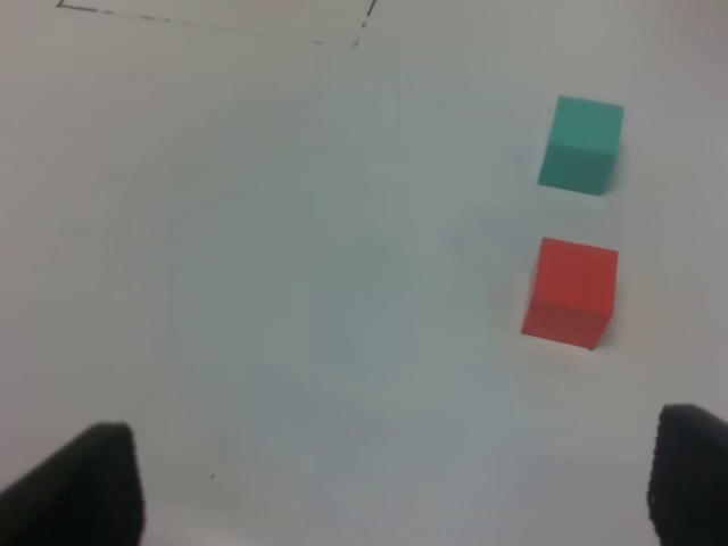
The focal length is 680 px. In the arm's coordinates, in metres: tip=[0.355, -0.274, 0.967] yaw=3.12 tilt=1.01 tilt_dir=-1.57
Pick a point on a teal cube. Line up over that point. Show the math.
Teal cube: pixel (582, 150)
Where the gripper would land: below the image
Error right in the image ≈ 0.121 m
Error up in the image ≈ 0.252 m
Image right, in the arm's axes = (cos(yaw), sin(yaw)) = (cos(3.12), sin(3.12)) = (-1.000, 0.022)
Image up, in the arm's axes = (-sin(yaw), cos(yaw)) = (-0.022, -1.000)
Move = error right · image right + error up · image up = 0.121 · (-1.000, 0.022) + 0.252 · (-0.022, -1.000) = (-0.127, -0.249) m
Goal = tip + move = (0.355, -0.274) + (-0.127, -0.249) = (0.228, -0.523) m
Distance to move = √((-0.127)² + (-0.249)²) = 0.280 m
Lined up already (within 0.02 m)? 0.280 ≥ 0.02, so no
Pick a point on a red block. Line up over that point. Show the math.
Red block: pixel (575, 283)
Where the gripper would land: below the image
Error right in the image ≈ 0.100 m
Error up in the image ≈ 0.157 m
Image right, in the arm's axes = (cos(yaw), sin(yaw)) = (cos(3.12), sin(3.12)) = (-1.000, 0.022)
Image up, in the arm's axes = (-sin(yaw), cos(yaw)) = (-0.022, -1.000)
Move = error right · image right + error up · image up = 0.100 · (-1.000, 0.022) + 0.157 · (-0.022, -1.000) = (-0.103, -0.155) m
Goal = tip + move = (0.355, -0.274) + (-0.103, -0.155) = (0.252, -0.429) m
Distance to move = √((-0.103)² + (-0.155)²) = 0.186 m
Lined up already (within 0.02 m)? 0.186 ≥ 0.02, so no
